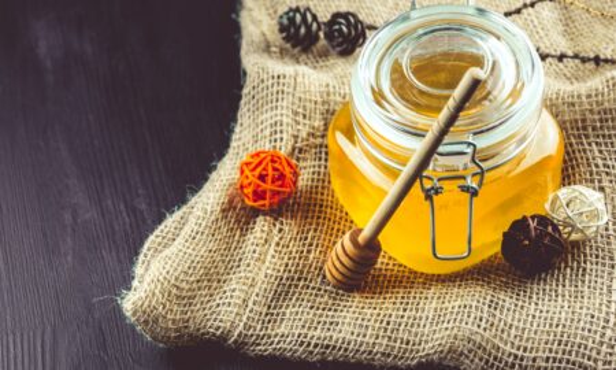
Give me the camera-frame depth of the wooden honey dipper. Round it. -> roughly 0.82 meters
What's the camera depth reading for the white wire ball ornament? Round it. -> roughly 0.84 meters
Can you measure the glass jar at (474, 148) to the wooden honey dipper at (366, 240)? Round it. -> roughly 0.08 meters
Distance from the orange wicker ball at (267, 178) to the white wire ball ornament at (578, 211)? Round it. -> roughly 0.16 meters
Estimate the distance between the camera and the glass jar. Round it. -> roughly 0.79 meters
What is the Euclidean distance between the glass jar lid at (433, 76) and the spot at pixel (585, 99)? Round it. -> roughly 0.10 meters
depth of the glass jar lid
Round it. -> roughly 0.83 meters
